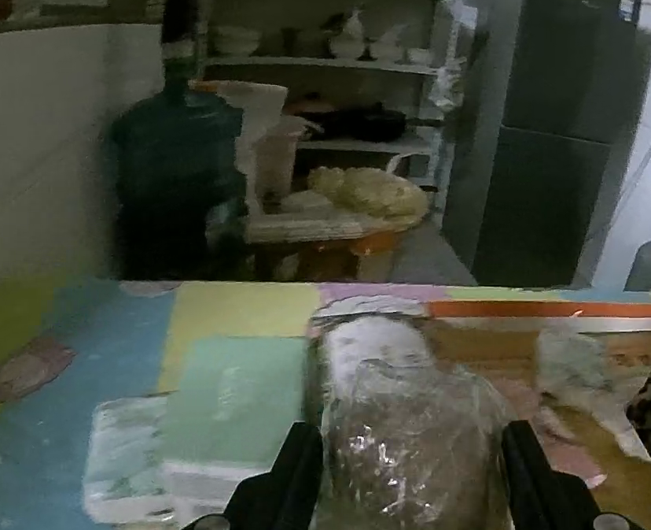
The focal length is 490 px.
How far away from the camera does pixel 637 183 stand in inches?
73.97

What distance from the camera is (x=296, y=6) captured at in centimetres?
190.2

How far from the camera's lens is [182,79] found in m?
0.896

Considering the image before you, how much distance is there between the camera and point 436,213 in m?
2.402

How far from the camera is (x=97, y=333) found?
1.223 ft

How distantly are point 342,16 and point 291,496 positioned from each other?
85.30 inches

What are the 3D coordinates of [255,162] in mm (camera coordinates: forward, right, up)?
(1360, -207, 292)

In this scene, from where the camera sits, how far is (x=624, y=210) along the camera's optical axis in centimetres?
197.8

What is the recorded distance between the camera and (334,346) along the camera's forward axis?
0.906 ft

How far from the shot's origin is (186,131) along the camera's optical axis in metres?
0.900

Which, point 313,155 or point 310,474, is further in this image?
point 313,155

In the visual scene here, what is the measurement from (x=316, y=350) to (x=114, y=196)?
0.819m

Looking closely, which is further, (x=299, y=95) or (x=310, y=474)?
(x=299, y=95)

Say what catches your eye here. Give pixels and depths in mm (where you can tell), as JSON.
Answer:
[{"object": "table cover", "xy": [26, 389], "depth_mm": 307}, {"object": "crinkled clear plastic bag", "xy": [411, 468]}]

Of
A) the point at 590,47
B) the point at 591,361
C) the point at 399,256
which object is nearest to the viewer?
the point at 591,361

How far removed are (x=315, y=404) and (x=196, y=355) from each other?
0.070 m

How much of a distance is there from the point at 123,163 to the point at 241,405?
2.749 ft

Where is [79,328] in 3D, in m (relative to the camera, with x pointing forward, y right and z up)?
(0.379, -0.217, -0.049)
